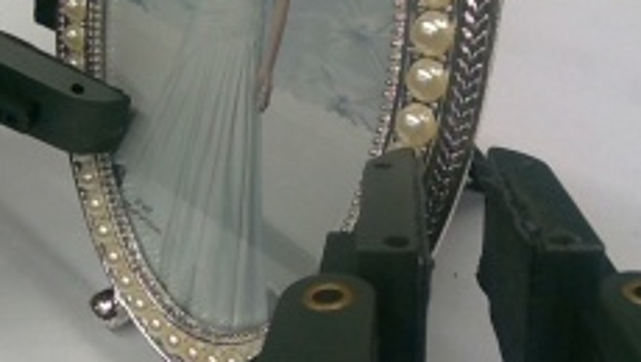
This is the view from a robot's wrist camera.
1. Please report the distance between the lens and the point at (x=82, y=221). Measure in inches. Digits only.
9.1
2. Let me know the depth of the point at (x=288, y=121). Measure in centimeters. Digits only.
12.4
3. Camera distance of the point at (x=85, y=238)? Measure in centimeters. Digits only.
22.6
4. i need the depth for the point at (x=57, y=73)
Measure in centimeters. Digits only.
15.8
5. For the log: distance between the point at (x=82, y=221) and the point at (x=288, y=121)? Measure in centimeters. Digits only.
13.6
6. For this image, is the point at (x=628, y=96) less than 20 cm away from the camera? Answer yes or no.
No
